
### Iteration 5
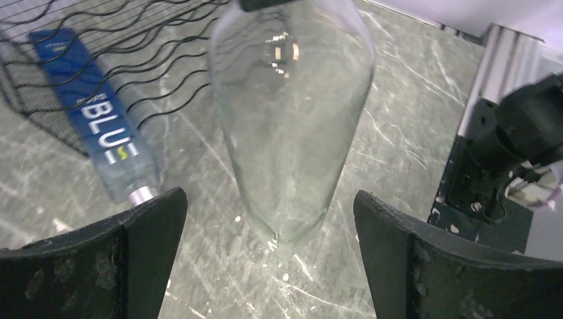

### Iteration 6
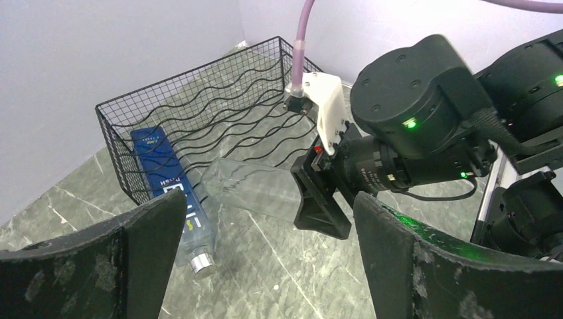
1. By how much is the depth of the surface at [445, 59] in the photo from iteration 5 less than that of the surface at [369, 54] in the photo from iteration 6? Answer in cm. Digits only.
17.5
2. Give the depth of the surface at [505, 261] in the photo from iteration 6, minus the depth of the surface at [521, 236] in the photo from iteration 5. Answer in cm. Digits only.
-31.4
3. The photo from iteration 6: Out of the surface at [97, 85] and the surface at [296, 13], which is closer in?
surface at [97, 85]
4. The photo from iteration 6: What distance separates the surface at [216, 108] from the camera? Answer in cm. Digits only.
68.0
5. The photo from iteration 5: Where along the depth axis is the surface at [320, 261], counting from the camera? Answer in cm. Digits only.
35.9
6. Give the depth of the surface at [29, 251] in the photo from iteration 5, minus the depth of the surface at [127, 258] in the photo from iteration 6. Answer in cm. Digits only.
-2.2
